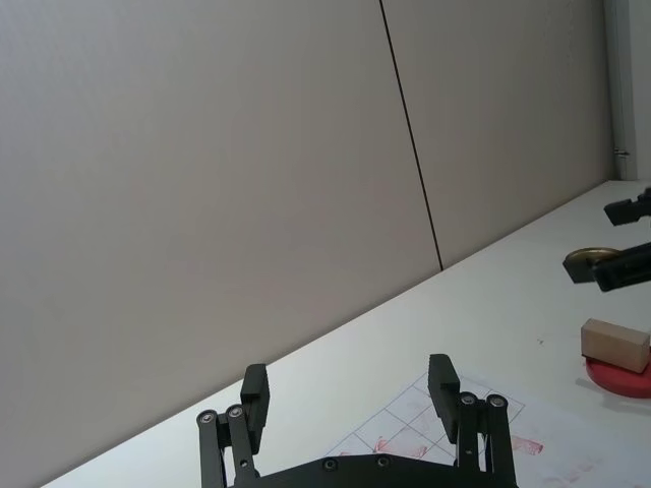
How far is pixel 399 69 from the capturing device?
1.802ft

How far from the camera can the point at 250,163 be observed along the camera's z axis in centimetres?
47.2

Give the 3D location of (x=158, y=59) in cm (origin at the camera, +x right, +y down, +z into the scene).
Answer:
(-17.6, -18.6, 41.4)

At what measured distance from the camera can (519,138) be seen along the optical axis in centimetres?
66.8

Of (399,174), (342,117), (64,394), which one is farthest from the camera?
(399,174)

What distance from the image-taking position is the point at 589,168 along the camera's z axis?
0.762 metres

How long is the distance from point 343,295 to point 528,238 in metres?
0.324

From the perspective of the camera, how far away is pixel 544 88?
68.1 centimetres

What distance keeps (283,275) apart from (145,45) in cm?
29.5

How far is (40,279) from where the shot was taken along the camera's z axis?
0.392 meters

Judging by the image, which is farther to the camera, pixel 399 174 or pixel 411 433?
pixel 399 174

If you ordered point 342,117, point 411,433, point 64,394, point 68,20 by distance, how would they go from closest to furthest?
point 411,433, point 68,20, point 64,394, point 342,117

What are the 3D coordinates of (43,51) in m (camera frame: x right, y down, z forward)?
(-0.265, -0.174, 0.371)

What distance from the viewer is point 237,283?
0.483 m

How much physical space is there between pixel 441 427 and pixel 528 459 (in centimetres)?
7.0

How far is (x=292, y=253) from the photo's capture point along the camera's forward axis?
51.1cm

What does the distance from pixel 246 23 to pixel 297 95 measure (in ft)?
0.312

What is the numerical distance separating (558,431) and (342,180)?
0.355 meters

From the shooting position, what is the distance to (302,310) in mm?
526

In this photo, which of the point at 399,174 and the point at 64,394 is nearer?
the point at 64,394

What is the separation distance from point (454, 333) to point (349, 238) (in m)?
0.181

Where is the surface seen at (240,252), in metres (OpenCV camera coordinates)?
(-0.104, 0.018, 0.480)
